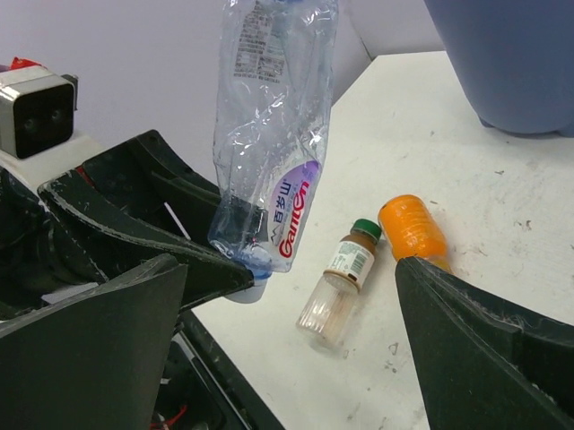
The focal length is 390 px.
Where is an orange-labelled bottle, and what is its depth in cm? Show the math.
Pixel: (414, 235)
Edges: (391, 247), (439, 228)
Span in pixels = √((439 − 391)² + (247 − 228)²) = 52 px
Actual span ≈ 6.0 cm
Depth = focal length × actual span ÷ span in pixels = 390 × 6.0 ÷ 52 = 45.0 cm
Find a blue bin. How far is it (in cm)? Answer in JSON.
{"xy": [549, 55], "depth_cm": 40.7}
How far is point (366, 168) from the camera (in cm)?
67.2
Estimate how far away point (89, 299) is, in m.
0.091
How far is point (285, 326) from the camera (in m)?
0.542
